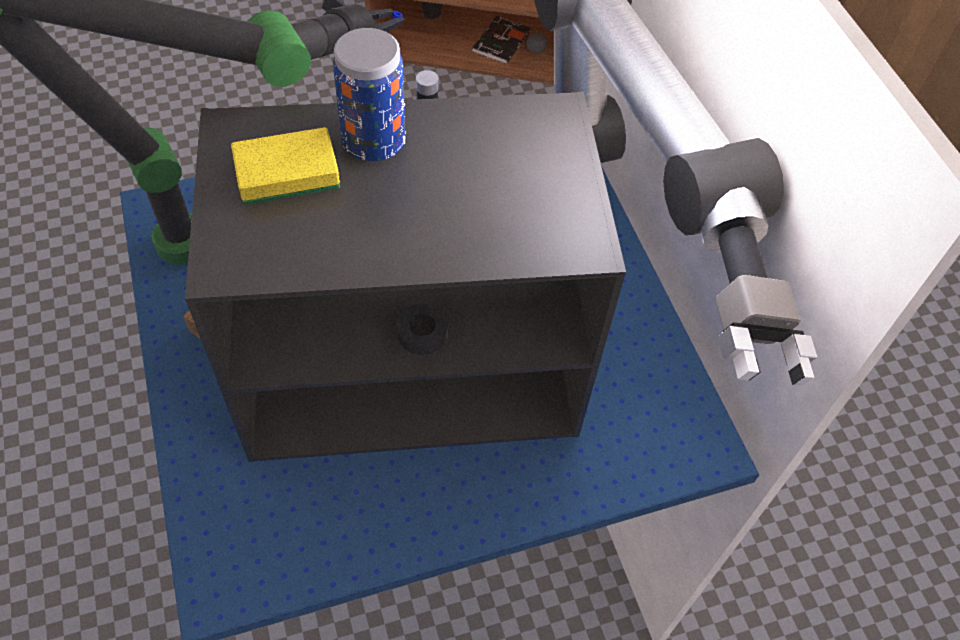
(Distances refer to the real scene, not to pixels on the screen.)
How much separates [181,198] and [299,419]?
37.1cm

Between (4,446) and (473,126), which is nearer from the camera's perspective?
(473,126)

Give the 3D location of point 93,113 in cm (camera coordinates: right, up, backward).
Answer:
(-48.0, 25.7, -116.4)

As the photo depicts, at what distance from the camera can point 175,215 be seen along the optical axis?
1.366 meters

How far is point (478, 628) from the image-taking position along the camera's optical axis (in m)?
2.019

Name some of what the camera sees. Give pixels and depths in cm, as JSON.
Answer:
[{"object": "sponge", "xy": [285, 165], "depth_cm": 100.6}]

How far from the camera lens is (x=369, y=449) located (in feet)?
4.159

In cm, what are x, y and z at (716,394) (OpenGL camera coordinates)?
(34.0, -10.7, -134.6)

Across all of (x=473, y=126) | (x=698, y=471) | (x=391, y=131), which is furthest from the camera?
(x=698, y=471)

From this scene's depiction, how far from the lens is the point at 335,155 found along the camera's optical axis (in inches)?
41.56

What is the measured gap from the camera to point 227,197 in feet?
3.331

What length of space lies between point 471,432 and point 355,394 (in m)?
0.172

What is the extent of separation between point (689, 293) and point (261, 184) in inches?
27.94

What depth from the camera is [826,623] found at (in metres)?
2.055

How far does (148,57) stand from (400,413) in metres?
2.134

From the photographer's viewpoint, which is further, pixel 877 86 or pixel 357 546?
pixel 357 546

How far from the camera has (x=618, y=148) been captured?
1366mm

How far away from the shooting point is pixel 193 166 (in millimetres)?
2716
